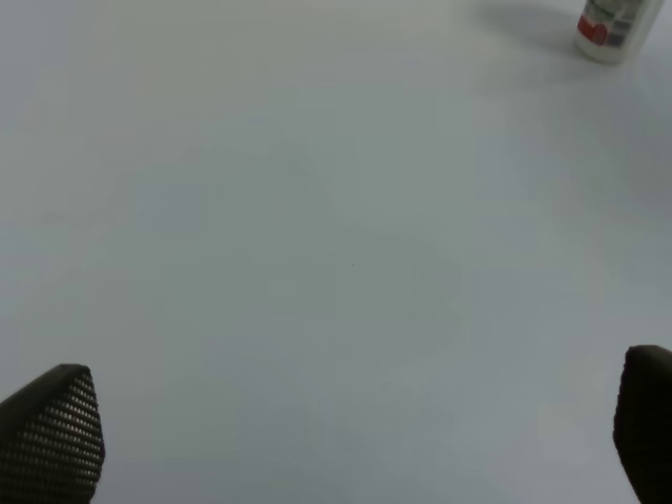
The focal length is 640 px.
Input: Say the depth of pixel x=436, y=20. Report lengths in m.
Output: 0.56 m
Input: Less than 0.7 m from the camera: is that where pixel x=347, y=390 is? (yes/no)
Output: yes
